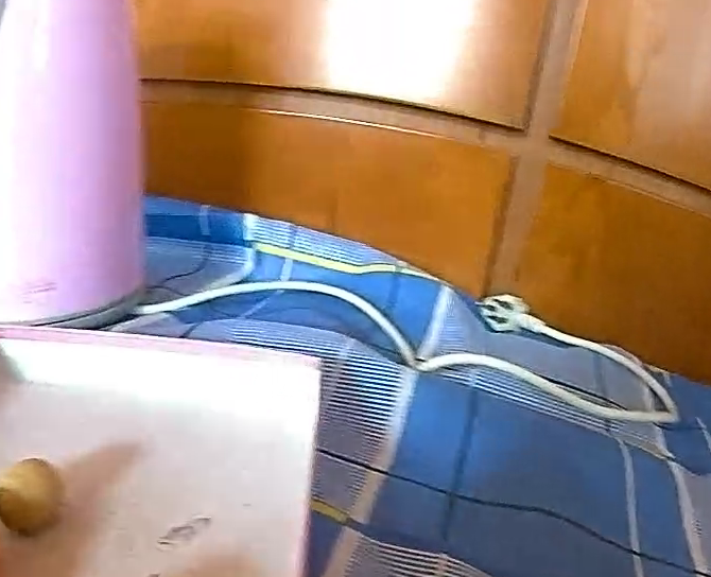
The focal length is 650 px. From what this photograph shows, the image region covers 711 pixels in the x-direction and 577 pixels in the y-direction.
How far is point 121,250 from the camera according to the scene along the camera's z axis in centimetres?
40.4

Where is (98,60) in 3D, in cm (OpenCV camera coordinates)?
(-14.8, -14.6, 35.6)

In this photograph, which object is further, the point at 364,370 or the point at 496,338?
the point at 496,338

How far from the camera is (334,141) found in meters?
0.540

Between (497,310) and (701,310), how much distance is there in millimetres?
183

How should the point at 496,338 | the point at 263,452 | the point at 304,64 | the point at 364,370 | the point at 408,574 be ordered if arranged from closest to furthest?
the point at 408,574 → the point at 263,452 → the point at 364,370 → the point at 496,338 → the point at 304,64

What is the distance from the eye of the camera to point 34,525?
0.671 ft

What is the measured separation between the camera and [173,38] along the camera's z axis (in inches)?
21.16

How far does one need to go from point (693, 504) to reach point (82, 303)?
382 millimetres

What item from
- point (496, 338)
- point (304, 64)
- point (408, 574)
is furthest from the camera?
point (304, 64)

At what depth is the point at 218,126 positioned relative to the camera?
1.815ft

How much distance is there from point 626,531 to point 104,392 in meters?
0.273

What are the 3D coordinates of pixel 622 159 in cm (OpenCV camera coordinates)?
(21.3, -11.8, 50.2)

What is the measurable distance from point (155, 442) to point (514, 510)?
0.168 metres

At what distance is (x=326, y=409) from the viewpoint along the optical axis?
13.47 inches

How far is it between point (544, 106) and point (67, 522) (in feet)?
1.489

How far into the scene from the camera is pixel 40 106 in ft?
1.110

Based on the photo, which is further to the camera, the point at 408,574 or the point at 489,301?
the point at 489,301

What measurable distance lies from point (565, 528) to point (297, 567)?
155mm

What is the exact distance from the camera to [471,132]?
0.525 meters

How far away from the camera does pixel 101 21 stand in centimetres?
35.2

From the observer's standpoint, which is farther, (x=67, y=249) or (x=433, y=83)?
(x=433, y=83)

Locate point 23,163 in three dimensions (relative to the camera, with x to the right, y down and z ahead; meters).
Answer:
(-0.186, -0.084, 0.341)
